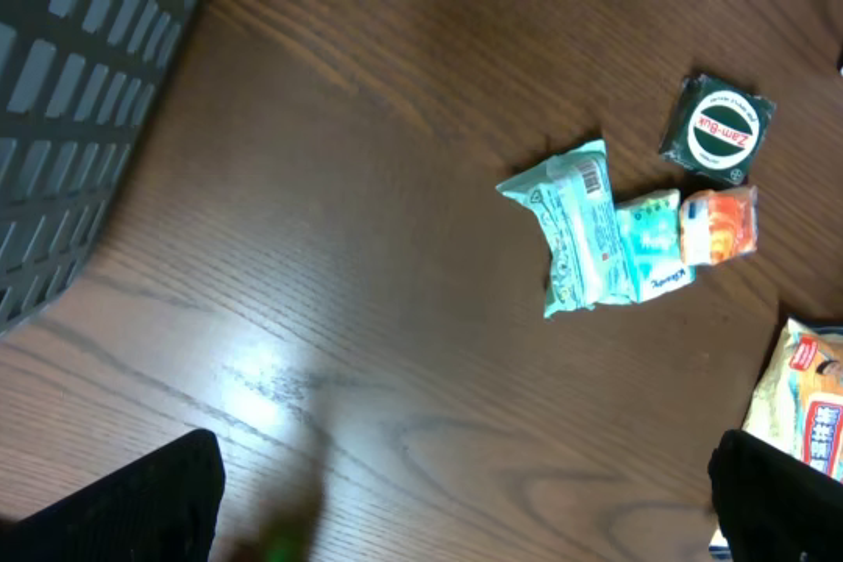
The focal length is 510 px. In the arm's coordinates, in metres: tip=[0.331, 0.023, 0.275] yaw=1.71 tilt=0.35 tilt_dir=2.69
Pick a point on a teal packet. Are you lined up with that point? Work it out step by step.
Teal packet: at (564, 188)
Where the gripper would land: (384, 263)
Gap right in the image ≈ 0.120 m
Gap up in the image ≈ 0.055 m
Image right, in the arm's axes = (cos(yaw), sin(yaw)) = (cos(1.71), sin(1.71)) = (-0.139, 0.990)
Image up, in the arm's axes = (-sin(yaw), cos(yaw)) = (-0.990, -0.139)
Move = gap right × image right + gap up × image up = 0.120 × (-0.139, 0.990) + 0.055 × (-0.990, -0.139) = (-0.071, 0.111) m
Goal = tip + move = (0.331, 0.023) + (-0.071, 0.111) = (0.260, 0.134) m
Distance to move = √((-0.071)² + 0.111²) = 0.132 m
Lined up (within 0.02 m)? 0.132 ≥ 0.02, so no
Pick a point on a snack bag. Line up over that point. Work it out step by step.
Snack bag: at (717, 211)
Where the gripper would land: (384, 263)
Gap right in the image ≈ 0.230 m
Gap up in the image ≈ 0.041 m
Image right, in the arm's axes = (cos(yaw), sin(yaw)) = (cos(1.71), sin(1.71)) = (-0.139, 0.990)
Image up, in the arm's axes = (-sin(yaw), cos(yaw)) = (-0.990, -0.139)
Move = gap right × image right + gap up × image up = 0.230 × (-0.139, 0.990) + 0.041 × (-0.990, -0.139) = (-0.073, 0.222) m
Goal = tip + move = (0.331, 0.023) + (-0.073, 0.222) = (0.258, 0.245) m
Distance to move = √((-0.073)² + 0.222²) = 0.234 m
Lined up before moving (within 0.02 m)? 0.234 ≥ 0.02, so no
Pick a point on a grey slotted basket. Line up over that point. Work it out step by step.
Grey slotted basket: at (64, 60)
Where the gripper would land: (384, 263)
Gap right in the image ≈ -0.131 m
Gap up in the image ≈ 0.101 m
Image right, in the arm's axes = (cos(yaw), sin(yaw)) = (cos(1.71), sin(1.71)) = (-0.139, 0.990)
Image up, in the arm's axes = (-sin(yaw), cos(yaw)) = (-0.990, -0.139)
Move = gap right × image right + gap up × image up = -0.131 × (-0.139, 0.990) + 0.101 × (-0.990, -0.139) = (-0.082, -0.144) m
Goal = tip + move = (0.331, 0.023) + (-0.082, -0.144) = (0.249, -0.121) m
Distance to move = √((-0.082)² + (-0.144)²) = 0.166 m
Lined up before moving (within 0.02 m)? 0.166 ≥ 0.02, so no
